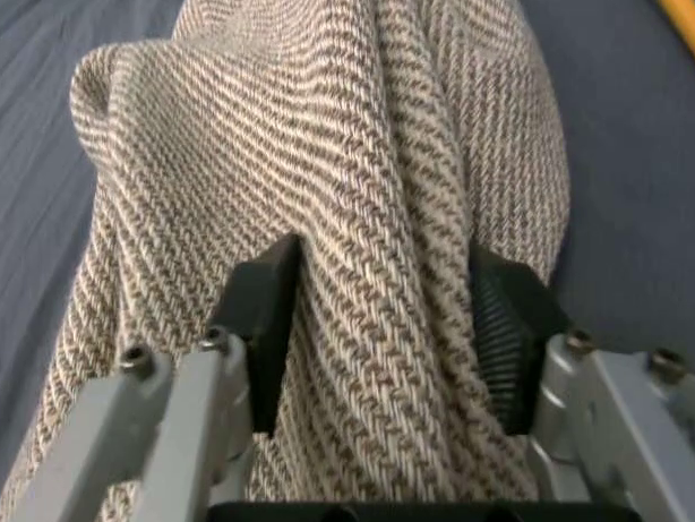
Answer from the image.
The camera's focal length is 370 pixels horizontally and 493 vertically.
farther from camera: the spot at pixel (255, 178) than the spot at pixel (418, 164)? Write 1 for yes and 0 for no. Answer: 1
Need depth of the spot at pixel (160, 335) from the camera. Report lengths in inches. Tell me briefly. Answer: 5.8 inches, roughly.
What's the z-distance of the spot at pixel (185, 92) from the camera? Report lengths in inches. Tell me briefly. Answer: Depth: 7.6 inches.
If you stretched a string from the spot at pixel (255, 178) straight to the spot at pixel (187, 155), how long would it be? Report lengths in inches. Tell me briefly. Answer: The distance is about 1.5 inches.
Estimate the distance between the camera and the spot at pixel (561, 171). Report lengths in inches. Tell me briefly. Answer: The camera is 6.9 inches from the spot at pixel (561, 171).
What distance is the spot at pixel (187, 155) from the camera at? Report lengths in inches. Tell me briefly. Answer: Maybe 7.0 inches.
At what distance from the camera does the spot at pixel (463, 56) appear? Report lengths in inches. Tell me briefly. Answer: Approximately 7.0 inches.
